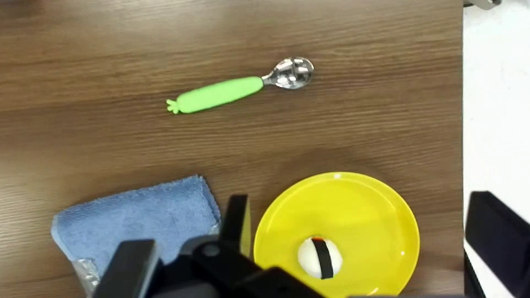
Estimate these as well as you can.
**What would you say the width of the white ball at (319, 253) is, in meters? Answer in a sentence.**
Side to side, the width of the white ball at (319, 253) is about 0.049m.

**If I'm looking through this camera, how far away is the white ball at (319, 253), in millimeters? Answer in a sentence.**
The camera is separated from the white ball at (319, 253) by 454mm.

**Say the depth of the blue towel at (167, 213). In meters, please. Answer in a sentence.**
In camera coordinates, the blue towel at (167, 213) has a depth of 0.423m.

